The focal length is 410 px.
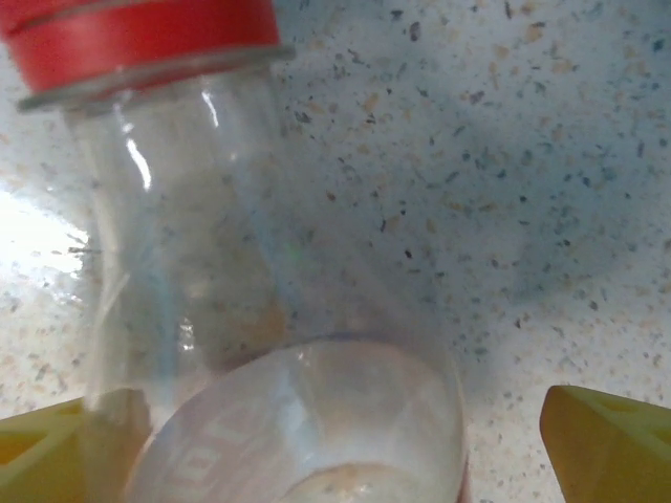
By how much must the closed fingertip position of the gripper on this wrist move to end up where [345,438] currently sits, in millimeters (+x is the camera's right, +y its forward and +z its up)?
(1, 3, -9)

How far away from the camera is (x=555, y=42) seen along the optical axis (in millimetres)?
84

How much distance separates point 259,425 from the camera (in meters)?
0.09

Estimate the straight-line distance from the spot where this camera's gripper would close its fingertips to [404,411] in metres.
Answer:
0.02

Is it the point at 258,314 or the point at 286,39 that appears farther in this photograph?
the point at 258,314

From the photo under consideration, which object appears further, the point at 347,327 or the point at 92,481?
the point at 347,327

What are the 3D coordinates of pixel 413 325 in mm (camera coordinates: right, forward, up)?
(20, 106, -18)

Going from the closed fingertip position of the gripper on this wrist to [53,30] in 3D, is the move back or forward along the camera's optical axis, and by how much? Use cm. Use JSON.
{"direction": "back", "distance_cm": 3.1}

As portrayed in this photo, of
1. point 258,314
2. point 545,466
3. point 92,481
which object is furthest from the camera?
point 545,466

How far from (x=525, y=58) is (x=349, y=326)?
0.07 metres

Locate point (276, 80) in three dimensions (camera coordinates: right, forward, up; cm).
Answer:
(-1.2, 8.0, 3.4)

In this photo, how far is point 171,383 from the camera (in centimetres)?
9.6

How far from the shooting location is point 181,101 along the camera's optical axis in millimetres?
77

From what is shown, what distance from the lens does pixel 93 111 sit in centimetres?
7.6

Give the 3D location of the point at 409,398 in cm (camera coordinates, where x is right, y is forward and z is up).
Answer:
(1.9, 10.6, -3.7)

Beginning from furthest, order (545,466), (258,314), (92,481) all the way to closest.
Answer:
(545,466) → (258,314) → (92,481)

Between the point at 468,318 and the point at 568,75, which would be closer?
the point at 568,75

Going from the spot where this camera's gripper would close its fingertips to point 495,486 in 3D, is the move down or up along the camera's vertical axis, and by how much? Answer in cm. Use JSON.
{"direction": "down", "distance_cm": 4.4}

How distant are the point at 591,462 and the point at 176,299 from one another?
9.0cm

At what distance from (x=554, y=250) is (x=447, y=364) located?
0.134 ft

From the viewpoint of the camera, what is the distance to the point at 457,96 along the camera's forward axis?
0.09 metres

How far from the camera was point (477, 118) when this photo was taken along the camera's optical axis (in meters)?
0.09

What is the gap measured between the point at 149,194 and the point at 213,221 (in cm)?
1.4

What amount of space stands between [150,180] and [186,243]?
1.5 centimetres

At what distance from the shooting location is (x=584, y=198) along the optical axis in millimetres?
99

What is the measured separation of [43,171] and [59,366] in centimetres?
4.7

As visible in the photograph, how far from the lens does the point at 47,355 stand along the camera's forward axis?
96mm
